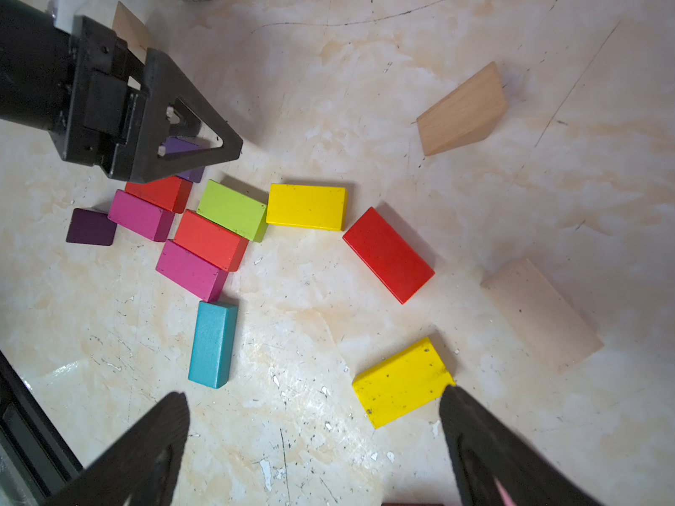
**Question:** quick check: the red block at (x=388, y=254) left or right of the tool tip
**Answer:** right

**Question:** how much further does the gripper need to advance to be level with the red block at (x=388, y=254)
No need to be exact.
**Answer:** approximately 112 mm

**Question:** find the forward offset of the yellow block at (x=400, y=380) from the fingertips along the tool axis
No need to be exact.
**Answer:** approximately 69 mm

**Question:** Is the yellow block at (x=400, y=380) left or right of the robot hand?
**Answer:** right

